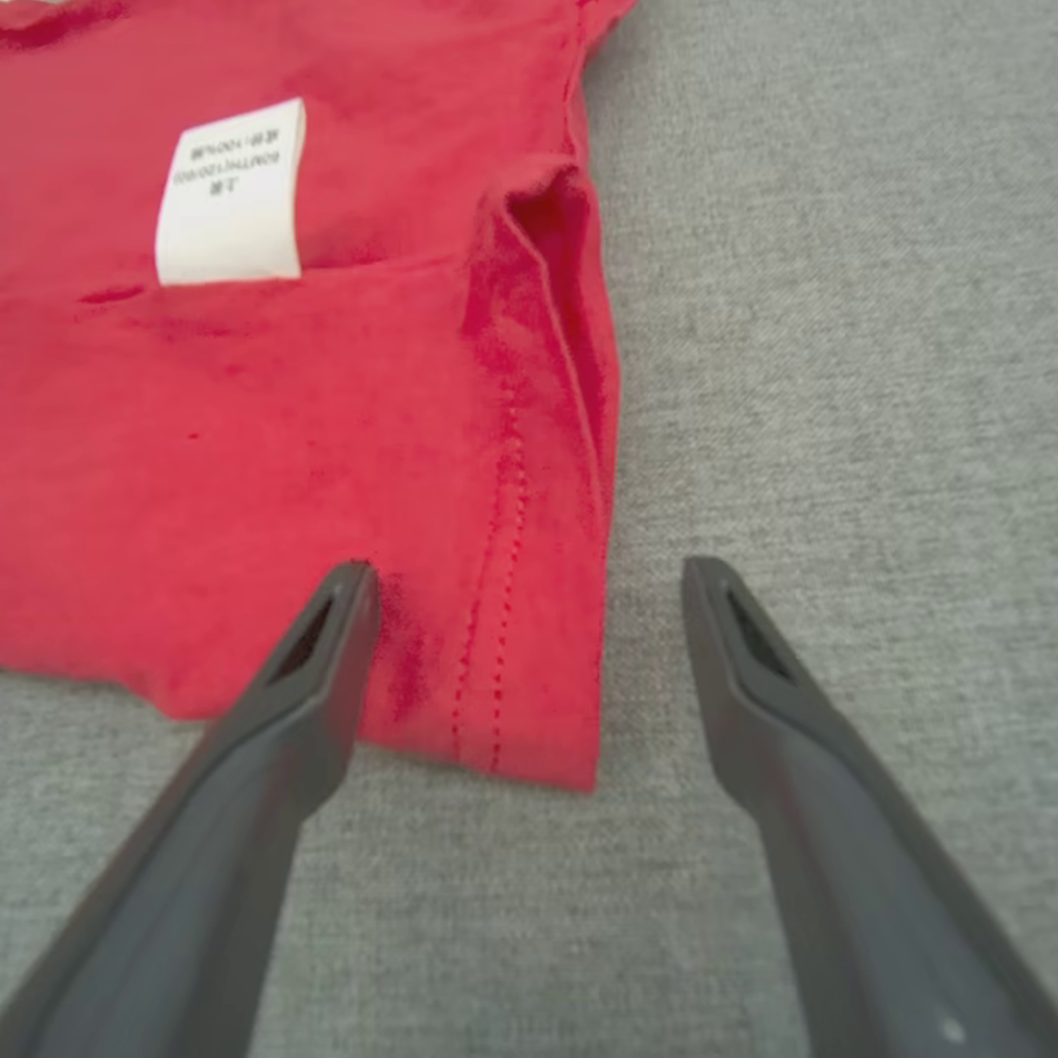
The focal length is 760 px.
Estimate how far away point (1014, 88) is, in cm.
15.1
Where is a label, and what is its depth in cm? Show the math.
Position in the image: (233, 191)
Edges: (226, 280), (233, 117)
Apparent size = √((233 − 226)² + (280 − 117)²) = 163 px
Physical size ≈ 3.1 cm
Depth = focal length × physical size ÷ apparent size = 760 × 3.1 ÷ 163 = 14.5 cm
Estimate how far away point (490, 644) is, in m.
0.107
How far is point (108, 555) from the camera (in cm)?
12.9
